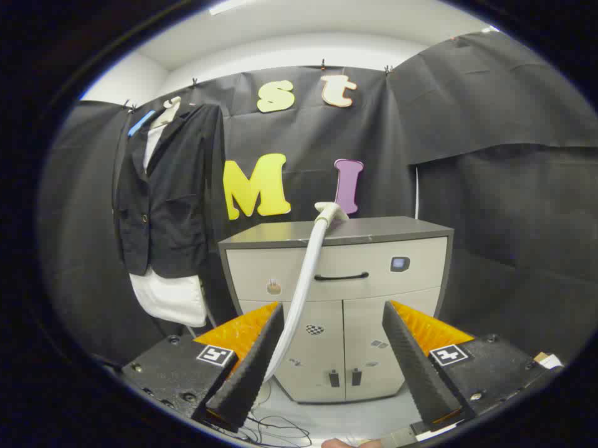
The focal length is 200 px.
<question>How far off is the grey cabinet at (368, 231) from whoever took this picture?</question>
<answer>0.423 m.</answer>
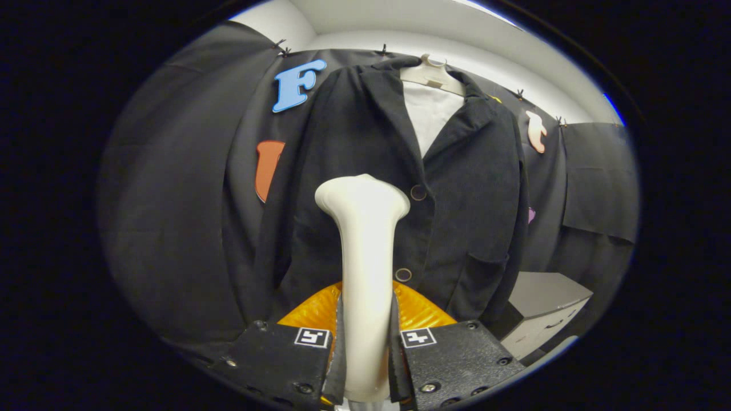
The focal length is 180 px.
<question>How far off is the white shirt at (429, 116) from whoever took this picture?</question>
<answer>0.242 m.</answer>
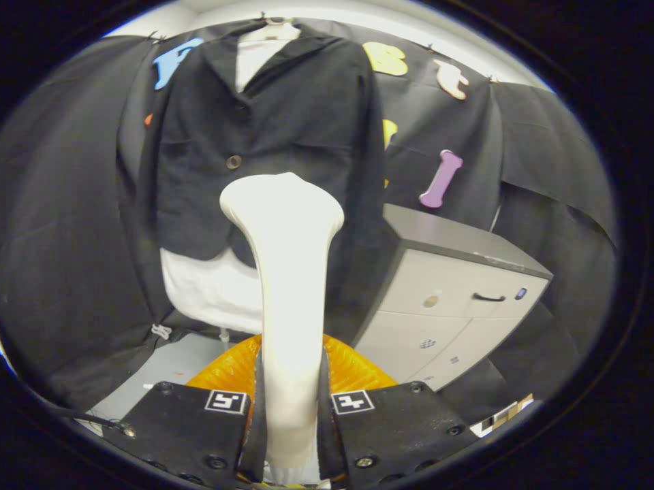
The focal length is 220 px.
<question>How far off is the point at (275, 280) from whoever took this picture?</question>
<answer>0.123 m.</answer>
